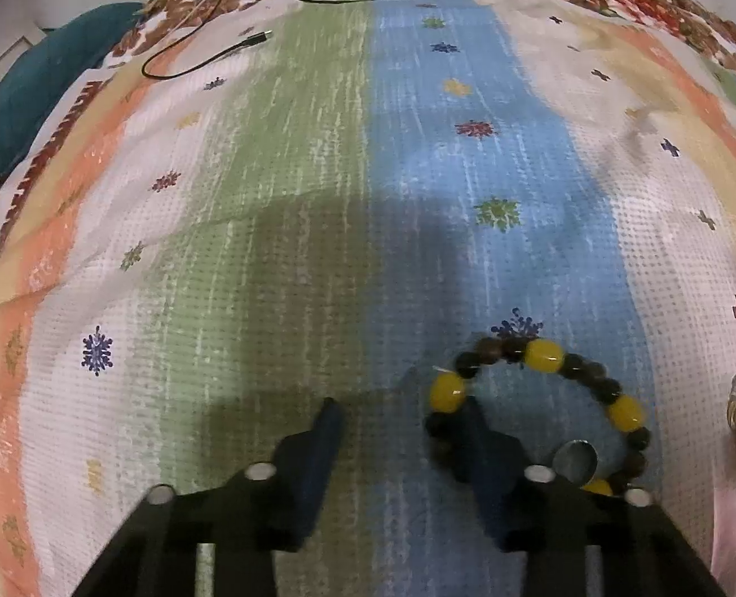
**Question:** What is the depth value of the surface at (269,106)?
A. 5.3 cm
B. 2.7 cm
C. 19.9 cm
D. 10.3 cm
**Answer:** C

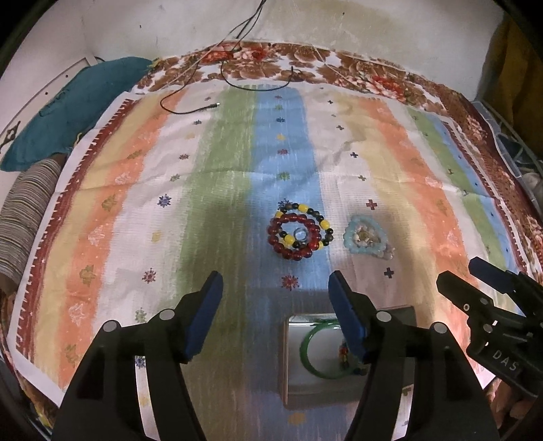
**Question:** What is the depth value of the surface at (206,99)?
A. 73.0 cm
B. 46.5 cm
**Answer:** B

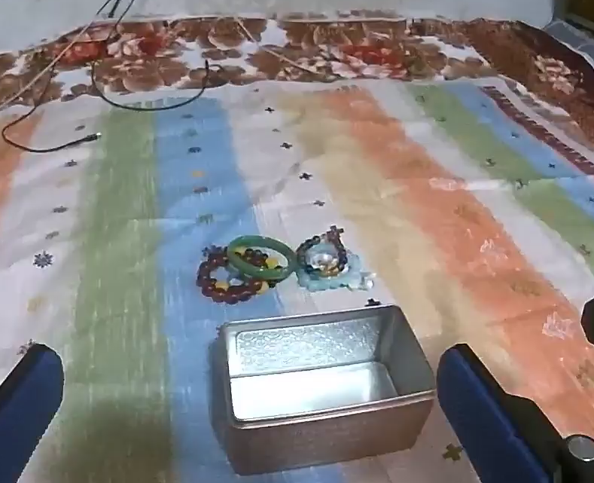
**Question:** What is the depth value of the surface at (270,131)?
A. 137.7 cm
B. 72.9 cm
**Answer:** B

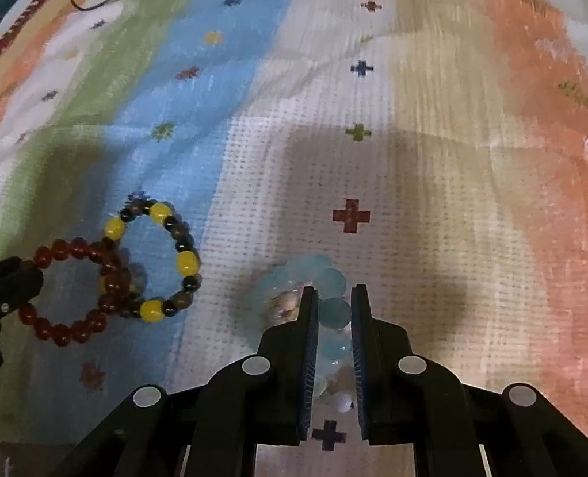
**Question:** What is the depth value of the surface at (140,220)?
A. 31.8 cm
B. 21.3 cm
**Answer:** B

